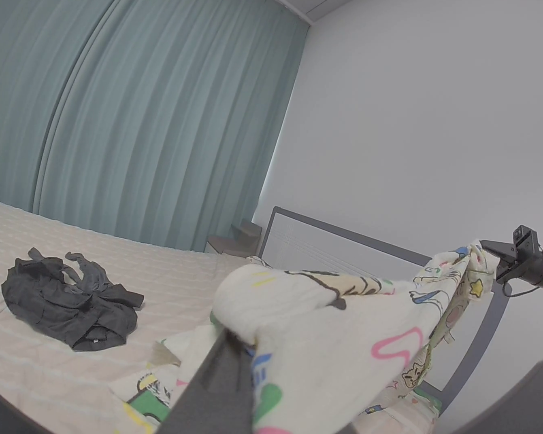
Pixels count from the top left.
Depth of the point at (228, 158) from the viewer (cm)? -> approx. 166.7 centimetres
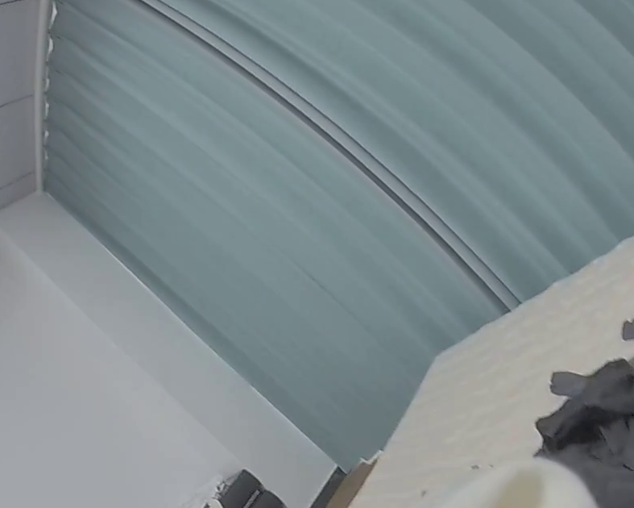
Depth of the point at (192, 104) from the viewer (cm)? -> approx. 179.2 centimetres
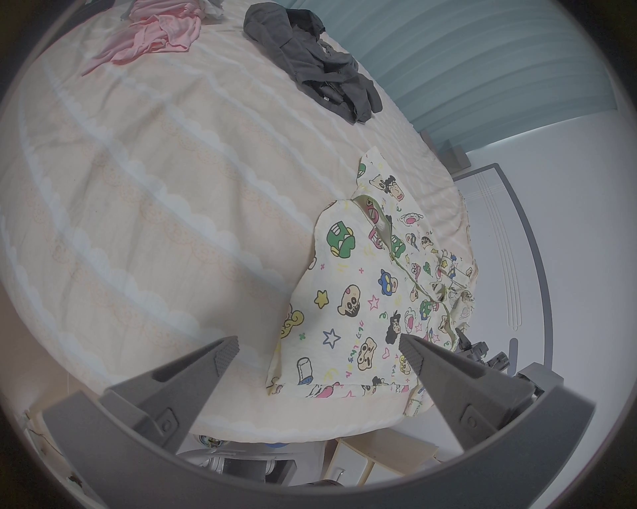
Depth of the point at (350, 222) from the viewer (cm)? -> approx. 24.3 centimetres
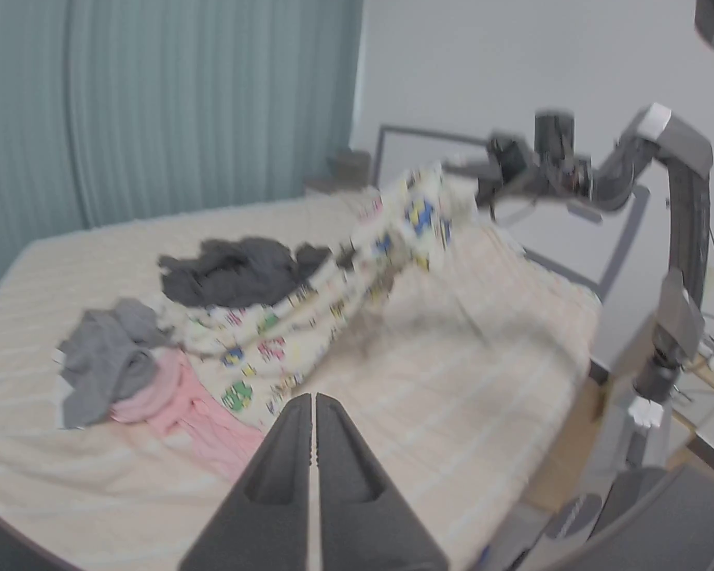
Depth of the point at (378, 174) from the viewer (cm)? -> approx. 171.1 centimetres
